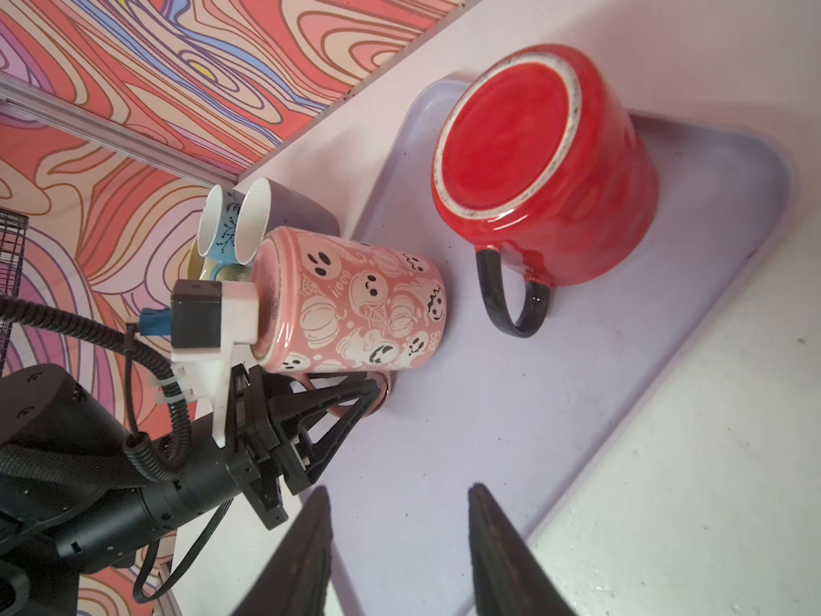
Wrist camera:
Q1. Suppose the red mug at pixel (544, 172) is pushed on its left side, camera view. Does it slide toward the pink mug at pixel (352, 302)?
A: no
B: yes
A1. A: no

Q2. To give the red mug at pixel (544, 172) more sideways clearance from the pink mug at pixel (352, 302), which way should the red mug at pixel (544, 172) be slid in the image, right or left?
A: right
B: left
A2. A: right

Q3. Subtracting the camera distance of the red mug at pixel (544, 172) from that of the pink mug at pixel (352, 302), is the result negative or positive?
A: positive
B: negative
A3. A: positive

